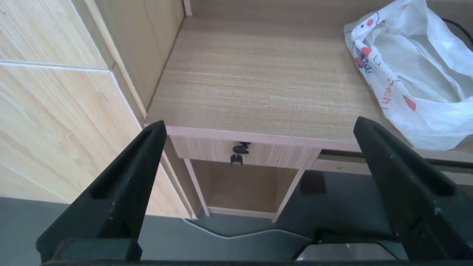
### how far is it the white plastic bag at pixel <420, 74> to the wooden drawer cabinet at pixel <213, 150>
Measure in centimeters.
44.8

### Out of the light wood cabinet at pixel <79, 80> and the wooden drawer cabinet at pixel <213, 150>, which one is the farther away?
wooden drawer cabinet

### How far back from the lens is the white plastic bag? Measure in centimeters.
49.0

